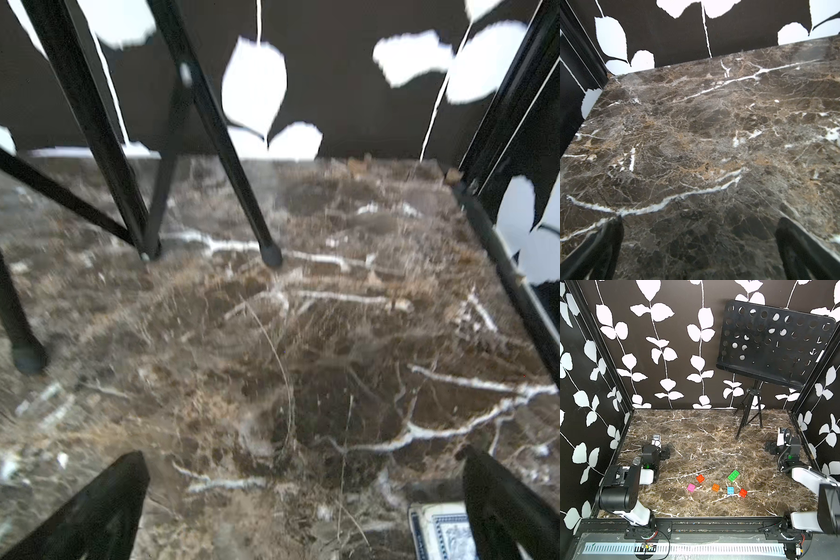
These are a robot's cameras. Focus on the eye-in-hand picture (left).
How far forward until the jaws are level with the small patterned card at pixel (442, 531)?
4.2 cm
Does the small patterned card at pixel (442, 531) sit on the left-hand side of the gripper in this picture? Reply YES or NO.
NO
